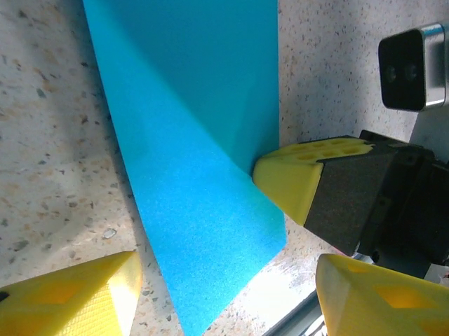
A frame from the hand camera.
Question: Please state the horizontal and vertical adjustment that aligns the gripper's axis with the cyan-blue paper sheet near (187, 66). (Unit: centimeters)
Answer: left: 1.9 cm and up: 5.8 cm

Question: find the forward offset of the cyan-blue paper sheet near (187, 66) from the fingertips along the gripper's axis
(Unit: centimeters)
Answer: 5.9 cm

